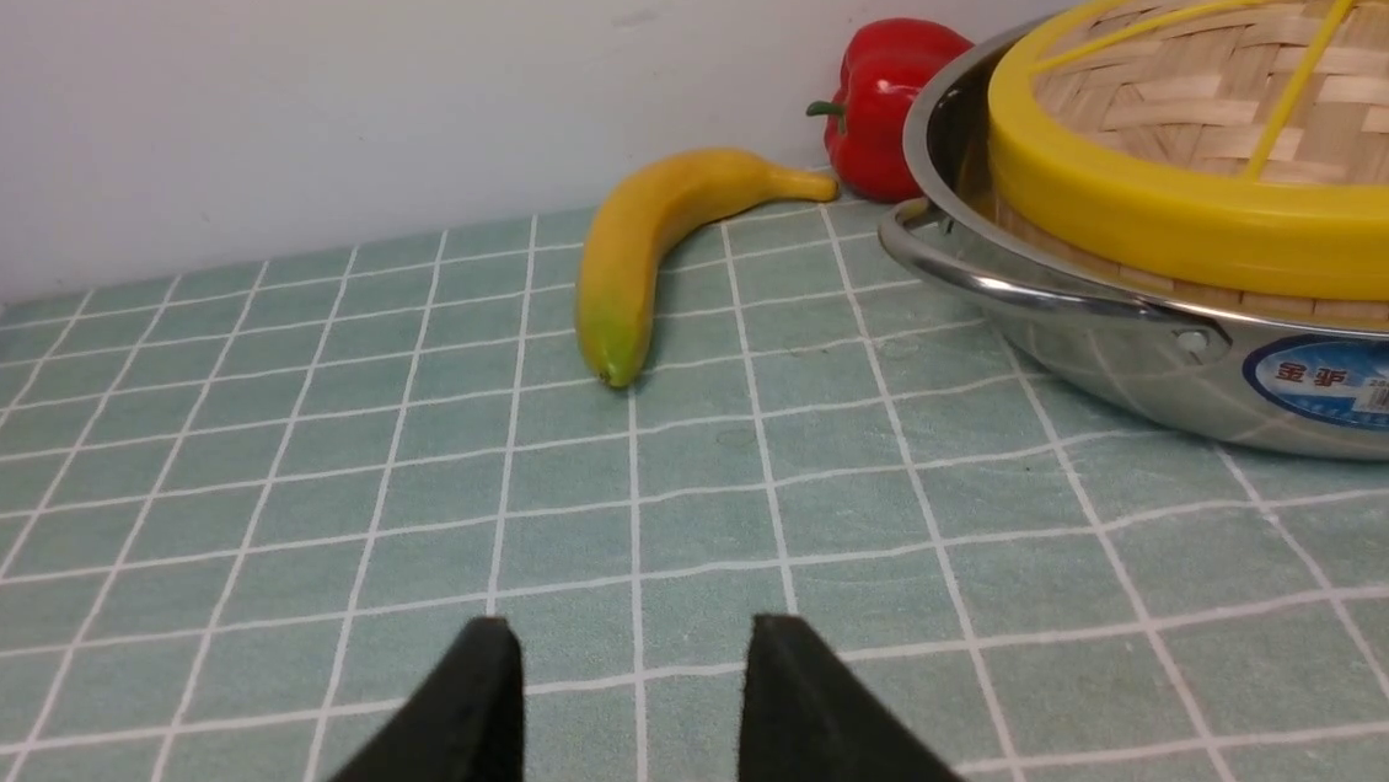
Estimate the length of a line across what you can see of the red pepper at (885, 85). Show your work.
Actual span ≈ 7.7 cm
Opposite edges: (850, 188), (909, 19)
Apparent span = √((909 − 850)² + (188 − 19)²) = 179 px
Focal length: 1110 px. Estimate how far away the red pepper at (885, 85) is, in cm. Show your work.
Distance from the camera = focal length × actual span ÷ apparent span = 1110 × 7.7 ÷ 179 = 47.7 cm
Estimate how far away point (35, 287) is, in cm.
56.5
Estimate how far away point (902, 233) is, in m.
0.348
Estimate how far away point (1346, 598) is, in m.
0.300
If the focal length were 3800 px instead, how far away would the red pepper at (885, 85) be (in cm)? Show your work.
Distance from the camera = focal length × actual span ÷ apparent span = 3800 × 7.7 ÷ 179 = 163.5 cm
